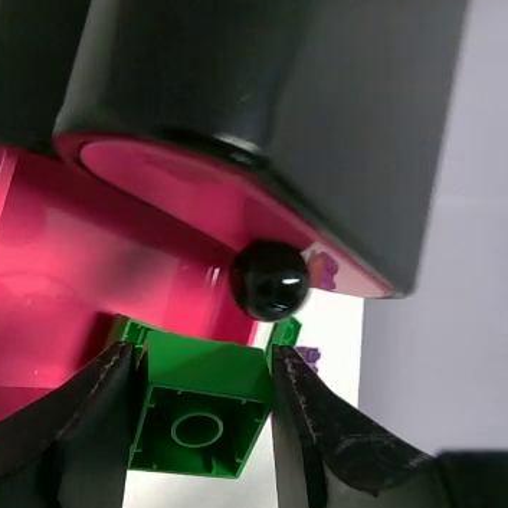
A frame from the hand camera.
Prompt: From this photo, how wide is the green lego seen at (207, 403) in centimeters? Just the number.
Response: 3.1

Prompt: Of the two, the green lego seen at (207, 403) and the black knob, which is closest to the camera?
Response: green lego

